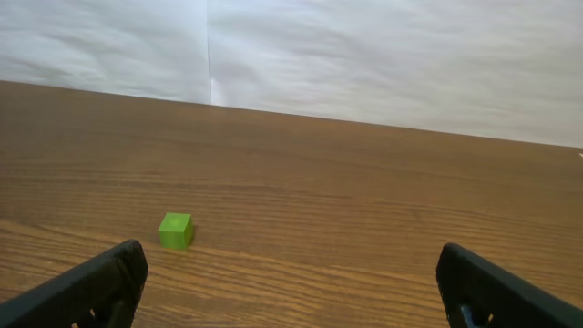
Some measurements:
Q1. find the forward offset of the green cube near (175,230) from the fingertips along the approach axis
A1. 16.3 centimeters

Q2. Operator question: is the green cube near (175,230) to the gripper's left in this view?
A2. Yes

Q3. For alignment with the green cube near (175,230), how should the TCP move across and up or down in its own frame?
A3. Left 12.1 centimeters and down 12.9 centimeters

